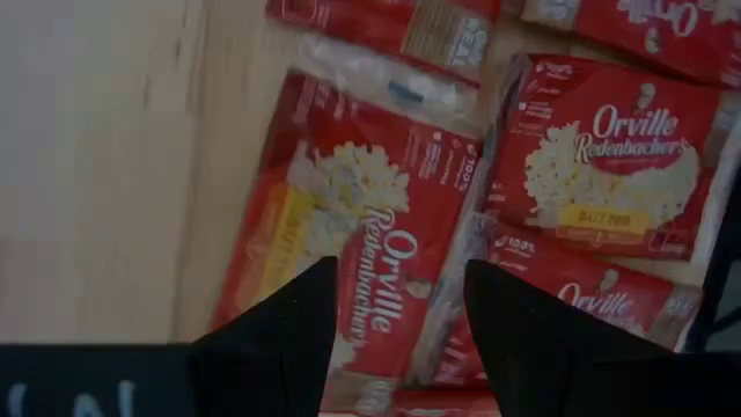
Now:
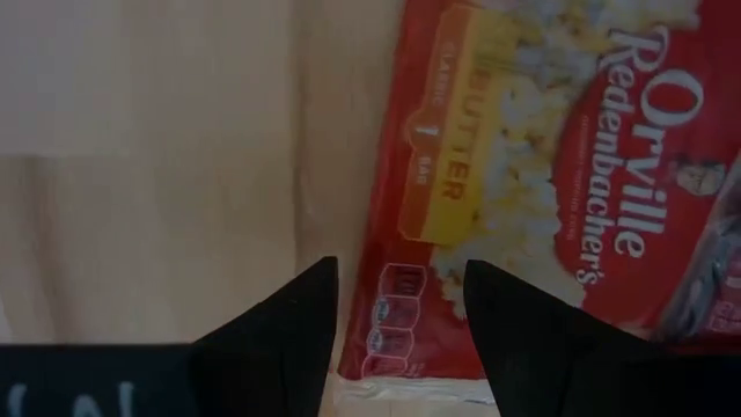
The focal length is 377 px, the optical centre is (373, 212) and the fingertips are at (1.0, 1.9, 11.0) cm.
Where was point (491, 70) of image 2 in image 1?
[300, 219]
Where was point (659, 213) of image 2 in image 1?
[398, 307]
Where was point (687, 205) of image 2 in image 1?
[412, 303]
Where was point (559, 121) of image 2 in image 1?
[339, 250]
